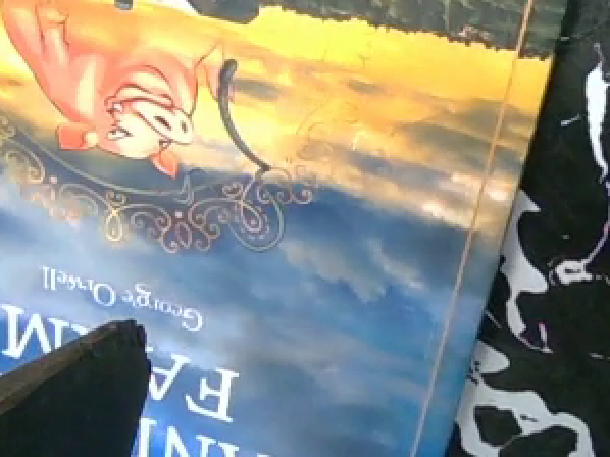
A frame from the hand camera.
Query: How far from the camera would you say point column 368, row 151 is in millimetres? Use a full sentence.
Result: The z-distance from the camera to point column 368, row 151 is 159 mm.
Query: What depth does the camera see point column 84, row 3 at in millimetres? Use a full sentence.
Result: The estimated depth of point column 84, row 3 from the camera is 164 mm.
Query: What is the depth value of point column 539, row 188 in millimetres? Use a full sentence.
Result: Along the camera's viewing axis, point column 539, row 188 is 160 mm out.
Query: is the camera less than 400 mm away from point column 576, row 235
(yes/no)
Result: yes
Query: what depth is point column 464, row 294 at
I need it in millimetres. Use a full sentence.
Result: The estimated depth of point column 464, row 294 from the camera is 164 mm.
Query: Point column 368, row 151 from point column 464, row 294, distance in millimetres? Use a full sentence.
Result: The straight-line distance between point column 368, row 151 and point column 464, row 294 is 32 mm.
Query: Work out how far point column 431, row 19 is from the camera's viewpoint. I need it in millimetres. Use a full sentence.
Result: Judging by eye, point column 431, row 19 is 146 mm from the camera.
